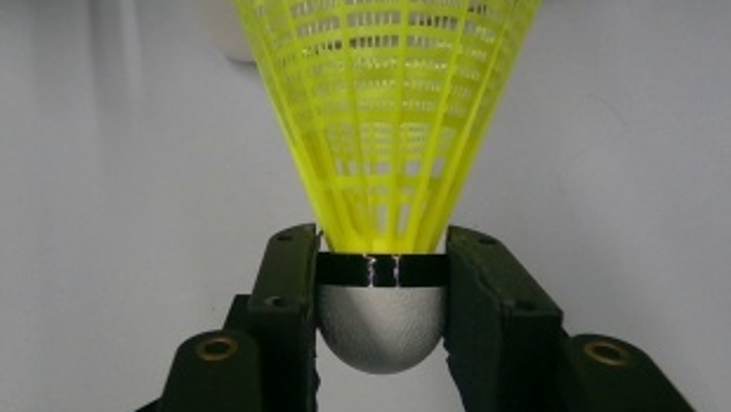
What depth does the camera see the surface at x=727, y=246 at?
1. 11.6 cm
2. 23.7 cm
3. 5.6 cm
2.

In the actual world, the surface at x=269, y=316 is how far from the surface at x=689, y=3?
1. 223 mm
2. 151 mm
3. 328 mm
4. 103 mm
3.

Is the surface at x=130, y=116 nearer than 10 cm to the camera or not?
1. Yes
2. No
2.

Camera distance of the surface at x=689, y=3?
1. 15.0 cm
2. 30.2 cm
2.

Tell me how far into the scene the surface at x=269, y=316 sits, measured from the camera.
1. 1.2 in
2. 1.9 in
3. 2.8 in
3.

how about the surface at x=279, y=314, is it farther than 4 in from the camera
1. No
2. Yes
1.

